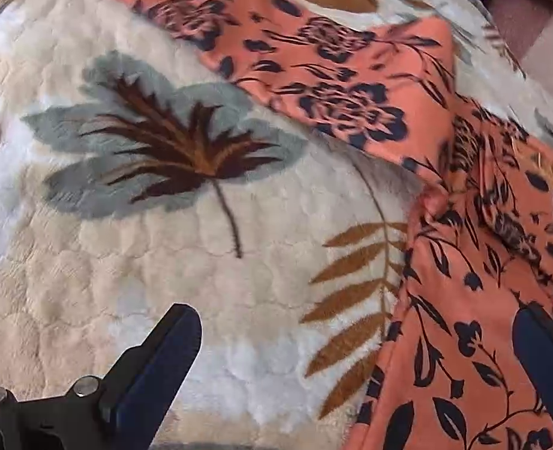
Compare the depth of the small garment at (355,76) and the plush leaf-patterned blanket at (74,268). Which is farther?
the small garment
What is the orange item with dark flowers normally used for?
wearing as clothing
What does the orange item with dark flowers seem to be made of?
woven fabric
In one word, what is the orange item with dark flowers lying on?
blanket
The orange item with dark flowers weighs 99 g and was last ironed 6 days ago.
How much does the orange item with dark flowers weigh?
99 g
